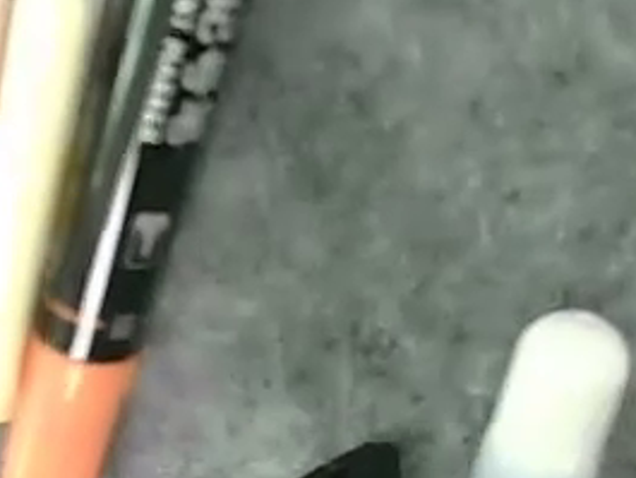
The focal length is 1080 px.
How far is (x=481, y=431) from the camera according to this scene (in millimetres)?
116

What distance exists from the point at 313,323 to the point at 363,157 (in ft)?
0.062

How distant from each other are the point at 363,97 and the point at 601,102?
2.3cm

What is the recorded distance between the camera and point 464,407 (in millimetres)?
115

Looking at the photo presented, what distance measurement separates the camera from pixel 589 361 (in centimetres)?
10.7

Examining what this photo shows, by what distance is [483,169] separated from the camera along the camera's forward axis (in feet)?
0.339

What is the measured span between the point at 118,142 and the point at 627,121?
48mm

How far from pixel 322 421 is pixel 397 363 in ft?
0.036

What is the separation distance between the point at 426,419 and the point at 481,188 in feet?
0.090

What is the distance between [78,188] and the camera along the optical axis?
0.358 ft

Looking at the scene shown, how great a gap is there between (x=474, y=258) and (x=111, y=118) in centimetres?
3.6

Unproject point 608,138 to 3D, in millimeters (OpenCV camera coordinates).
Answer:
(28, -10, 102)

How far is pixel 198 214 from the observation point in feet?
0.369

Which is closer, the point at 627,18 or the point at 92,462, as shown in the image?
the point at 627,18

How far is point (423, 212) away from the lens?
0.106m

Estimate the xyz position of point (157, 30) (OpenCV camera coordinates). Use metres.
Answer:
(-0.014, -0.018, 0.101)

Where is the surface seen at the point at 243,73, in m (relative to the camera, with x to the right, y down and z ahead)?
(-0.007, -0.016, 0.106)

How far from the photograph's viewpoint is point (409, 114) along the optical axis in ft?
0.337

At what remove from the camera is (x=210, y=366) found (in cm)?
11.8
